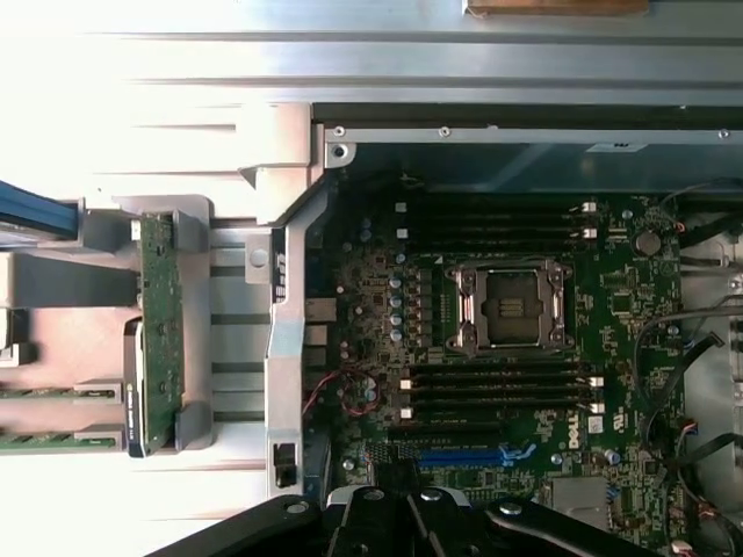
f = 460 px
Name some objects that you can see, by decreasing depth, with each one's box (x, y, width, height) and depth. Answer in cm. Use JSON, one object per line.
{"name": "green computer motherboard", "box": [305, 183, 381, 367], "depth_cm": 35.2}
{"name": "blue plastic part", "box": [419, 444, 117, 25], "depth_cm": 34.9}
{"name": "green RAM stick", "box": [0, 425, 122, 29], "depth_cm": 34.4}
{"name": "green RAM stick", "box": [124, 214, 59, 243], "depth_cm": 30.4}
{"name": "blue plastic part", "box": [0, 180, 78, 60], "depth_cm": 28.3}

